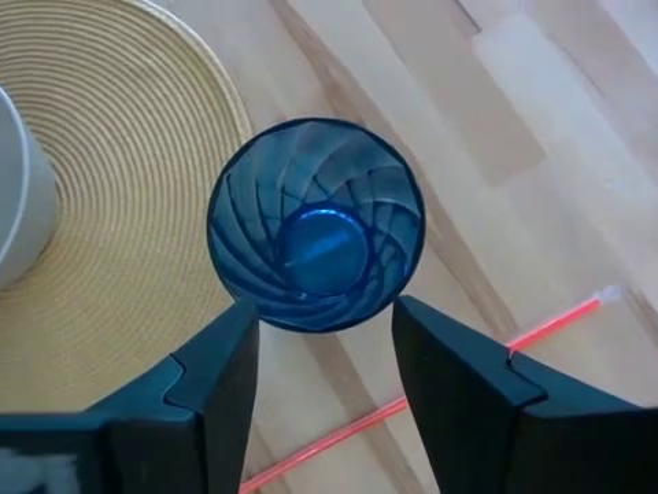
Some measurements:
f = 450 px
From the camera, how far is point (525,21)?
0.311 m
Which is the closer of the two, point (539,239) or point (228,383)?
point (228,383)
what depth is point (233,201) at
0.188 m
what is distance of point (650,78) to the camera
0.303 m
